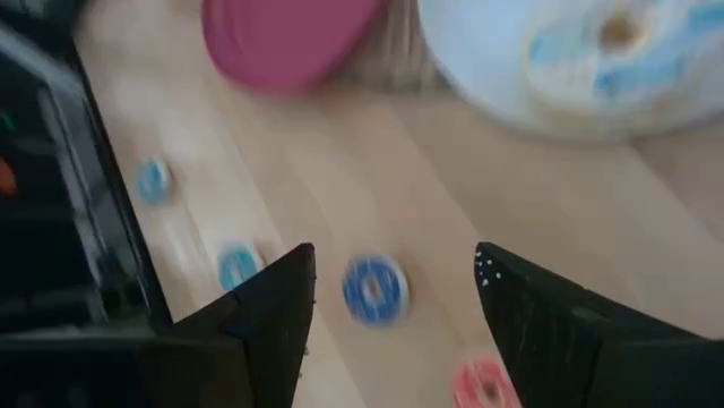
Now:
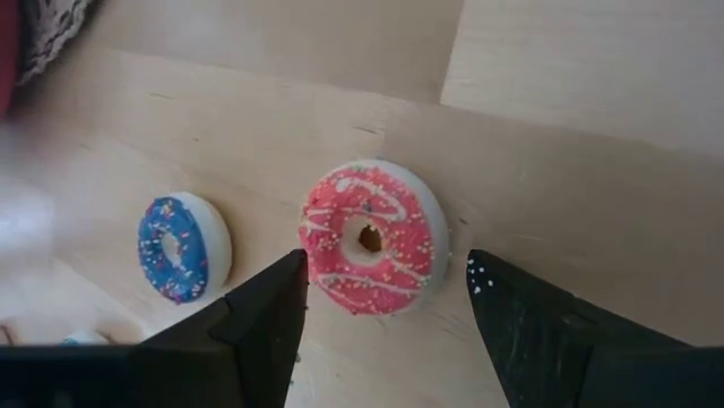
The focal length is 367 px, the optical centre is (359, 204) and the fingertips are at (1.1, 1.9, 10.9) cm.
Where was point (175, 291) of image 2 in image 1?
[368, 317]
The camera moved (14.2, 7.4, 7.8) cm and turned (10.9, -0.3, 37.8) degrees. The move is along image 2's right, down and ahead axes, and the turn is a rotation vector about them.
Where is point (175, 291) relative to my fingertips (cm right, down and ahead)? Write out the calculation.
Same point in image 1: (368, 317)
Lens distortion: small
Corrected for the turn = (368, 317) rotated by (-10.9, 0.3, -37.8) degrees = (466, 361)
Parallax in x = 466 − 175 = 291 px
Pixels from centre = 466 − 359 = 107 px
Depth = (focal length × move right − pixels from centre × move ahead) ÷ parallax = (367 × 14.2 − 107 × 7.8) ÷ 291 = (5211.4 − 834.6) ÷ 291 = 4376.8 ÷ 291 = 15.0 cm
Right of the camera = (x − centre x) × depth ÷ focal length = (175 − 359) × 15.0 ÷ 367 = -7.5 cm
Down from the camera = (y − centre y) × depth ÷ focal length = (291 − 204) × 15.0 ÷ 367 = 3.6 cm
From the fingertips = (right, down, depth) − fingertips = (-7.5, 3.6, 15.0) − (1.1, 1.9, 10.9) = (-8.6, 1.7, 4.1) cm
Between the fingers? no
